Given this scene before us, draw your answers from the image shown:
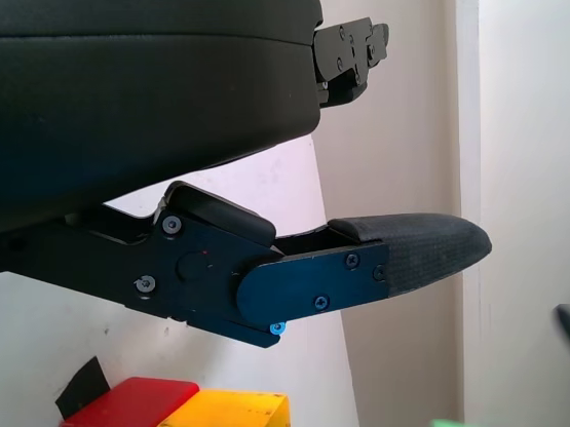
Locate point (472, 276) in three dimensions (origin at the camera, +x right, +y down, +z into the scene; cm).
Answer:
(22.1, 7.5, 47.1)

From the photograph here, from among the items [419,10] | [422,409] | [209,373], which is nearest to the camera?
[209,373]

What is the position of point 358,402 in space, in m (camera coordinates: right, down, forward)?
(0.116, 0.297, 0.624)

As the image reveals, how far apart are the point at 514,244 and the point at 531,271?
0.04 m

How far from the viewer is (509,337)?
52.5 cm

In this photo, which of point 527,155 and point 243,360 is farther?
point 527,155

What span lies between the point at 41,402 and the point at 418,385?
1.819ft

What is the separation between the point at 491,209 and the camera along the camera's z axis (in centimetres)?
46.9

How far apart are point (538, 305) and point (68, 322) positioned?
533mm

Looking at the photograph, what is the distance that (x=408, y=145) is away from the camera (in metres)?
0.46

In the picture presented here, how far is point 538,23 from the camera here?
0.39m

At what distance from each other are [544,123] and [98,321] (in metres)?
0.46

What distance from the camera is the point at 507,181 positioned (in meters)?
0.45

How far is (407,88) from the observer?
17.04 inches

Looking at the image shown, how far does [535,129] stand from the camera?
1.398 feet

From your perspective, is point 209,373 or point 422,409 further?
point 422,409

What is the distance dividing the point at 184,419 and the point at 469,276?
41.1cm

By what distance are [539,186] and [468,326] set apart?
189 mm

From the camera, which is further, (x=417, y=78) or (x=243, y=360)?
(x=417, y=78)

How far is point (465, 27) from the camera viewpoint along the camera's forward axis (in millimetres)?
374

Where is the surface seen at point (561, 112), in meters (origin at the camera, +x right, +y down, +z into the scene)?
(0.287, -0.105, 0.415)

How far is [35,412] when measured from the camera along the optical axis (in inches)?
5.66

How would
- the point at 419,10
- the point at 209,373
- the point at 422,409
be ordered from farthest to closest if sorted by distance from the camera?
the point at 422,409 → the point at 419,10 → the point at 209,373
